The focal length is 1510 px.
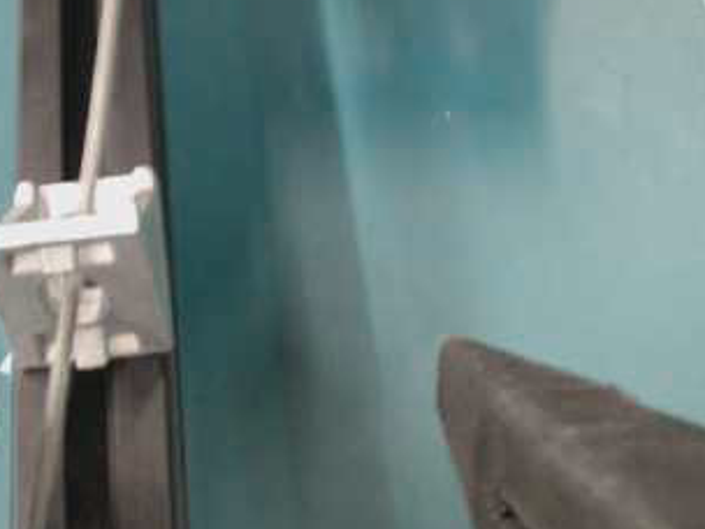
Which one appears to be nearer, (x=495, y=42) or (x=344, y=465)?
(x=344, y=465)

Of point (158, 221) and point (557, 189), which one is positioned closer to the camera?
point (158, 221)

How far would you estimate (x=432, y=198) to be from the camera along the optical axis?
0.825 ft

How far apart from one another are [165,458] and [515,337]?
0.070m

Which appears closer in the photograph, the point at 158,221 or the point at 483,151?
the point at 158,221

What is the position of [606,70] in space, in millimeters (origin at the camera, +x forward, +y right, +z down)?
(265, 43, -33)

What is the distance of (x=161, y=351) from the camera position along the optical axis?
0.194 metres

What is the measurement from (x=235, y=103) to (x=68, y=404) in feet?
0.289

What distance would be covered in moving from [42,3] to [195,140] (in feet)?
0.132

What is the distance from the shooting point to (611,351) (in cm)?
23.3

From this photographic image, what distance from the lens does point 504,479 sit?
127 millimetres

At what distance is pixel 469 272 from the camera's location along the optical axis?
0.242m

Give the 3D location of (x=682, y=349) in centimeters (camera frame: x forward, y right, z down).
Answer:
(23.2, 5.0, 1.3)

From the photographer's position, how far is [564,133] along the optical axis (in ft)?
0.845

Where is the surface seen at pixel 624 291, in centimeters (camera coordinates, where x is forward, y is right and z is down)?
(23.9, 4.2, 0.4)

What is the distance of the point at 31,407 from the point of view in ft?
0.626

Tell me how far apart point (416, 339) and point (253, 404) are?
1.08 inches

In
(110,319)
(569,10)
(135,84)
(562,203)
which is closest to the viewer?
(110,319)

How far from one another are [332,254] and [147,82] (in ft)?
0.144

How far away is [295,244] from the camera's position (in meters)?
0.247

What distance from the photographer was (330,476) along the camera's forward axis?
22.3 centimetres

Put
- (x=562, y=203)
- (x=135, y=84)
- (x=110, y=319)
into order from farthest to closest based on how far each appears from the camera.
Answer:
1. (x=562, y=203)
2. (x=135, y=84)
3. (x=110, y=319)

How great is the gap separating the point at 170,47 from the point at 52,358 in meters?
0.099
